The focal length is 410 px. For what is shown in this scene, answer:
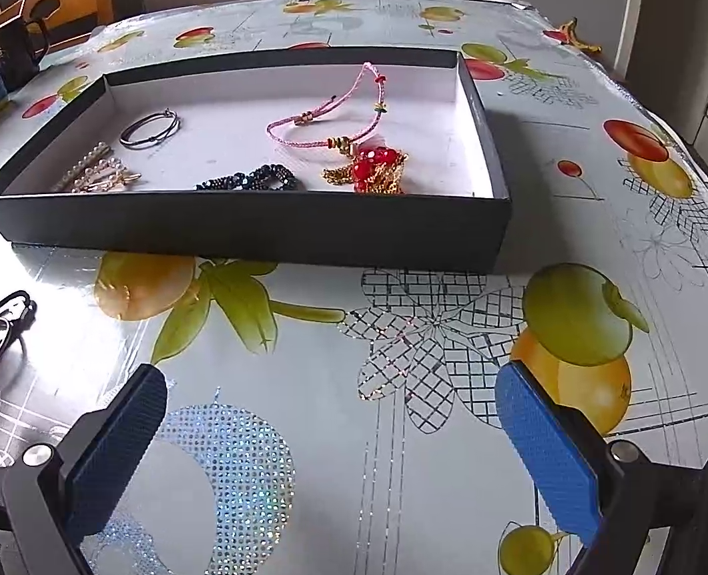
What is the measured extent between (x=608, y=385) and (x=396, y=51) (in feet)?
0.803

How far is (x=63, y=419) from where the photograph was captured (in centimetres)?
13.3

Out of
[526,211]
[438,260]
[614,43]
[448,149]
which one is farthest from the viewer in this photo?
[614,43]

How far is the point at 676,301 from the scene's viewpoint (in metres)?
0.160

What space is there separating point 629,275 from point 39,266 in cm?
32.2

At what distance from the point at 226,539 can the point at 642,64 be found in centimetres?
230.2

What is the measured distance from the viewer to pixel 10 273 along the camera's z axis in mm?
185

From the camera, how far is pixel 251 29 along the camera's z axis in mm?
433

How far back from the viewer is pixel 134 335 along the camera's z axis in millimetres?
161

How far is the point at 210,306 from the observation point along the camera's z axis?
0.558ft

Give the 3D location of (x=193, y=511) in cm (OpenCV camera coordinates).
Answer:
(-5.2, 7.7, 11.6)

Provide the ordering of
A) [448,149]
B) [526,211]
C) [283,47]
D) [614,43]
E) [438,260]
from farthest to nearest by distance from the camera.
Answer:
[614,43]
[283,47]
[448,149]
[526,211]
[438,260]

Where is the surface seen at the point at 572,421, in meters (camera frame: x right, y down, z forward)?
(0.049, 0.031, 0.080)

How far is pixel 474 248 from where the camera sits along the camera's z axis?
0.537ft

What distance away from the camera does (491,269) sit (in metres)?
0.174

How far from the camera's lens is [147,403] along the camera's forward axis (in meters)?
0.096

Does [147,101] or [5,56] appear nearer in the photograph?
[147,101]

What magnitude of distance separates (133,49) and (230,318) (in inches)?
20.22

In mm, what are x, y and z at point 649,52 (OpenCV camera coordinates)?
(1478, -1092, 1365)

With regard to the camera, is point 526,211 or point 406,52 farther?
point 406,52

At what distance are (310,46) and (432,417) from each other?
15.10 inches

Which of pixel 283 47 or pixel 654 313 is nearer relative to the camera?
pixel 654 313

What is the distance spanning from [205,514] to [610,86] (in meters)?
0.458
